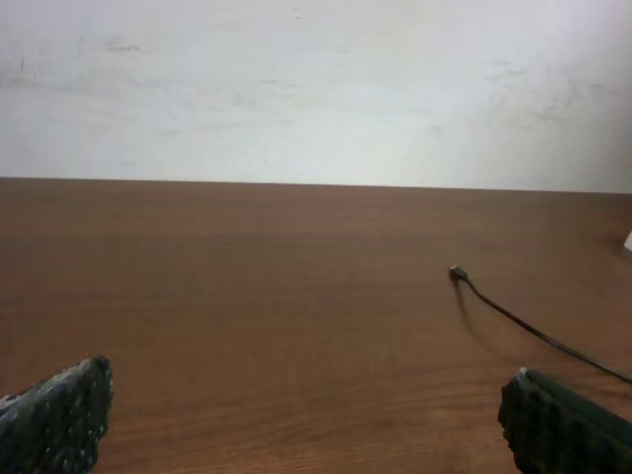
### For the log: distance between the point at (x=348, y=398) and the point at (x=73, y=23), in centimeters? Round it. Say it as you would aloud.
Fifty centimetres

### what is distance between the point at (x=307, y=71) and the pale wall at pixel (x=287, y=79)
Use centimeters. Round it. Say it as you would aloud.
Three centimetres

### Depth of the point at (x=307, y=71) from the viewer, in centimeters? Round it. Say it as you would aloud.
Fifty-seven centimetres

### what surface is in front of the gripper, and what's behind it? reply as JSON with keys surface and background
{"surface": "brown wood-grain tabletop", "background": "scuffed white wall"}

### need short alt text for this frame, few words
Dark cable on a brown wooden table

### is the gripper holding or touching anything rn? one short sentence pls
No, the gripper is open with nothing between its fingers.

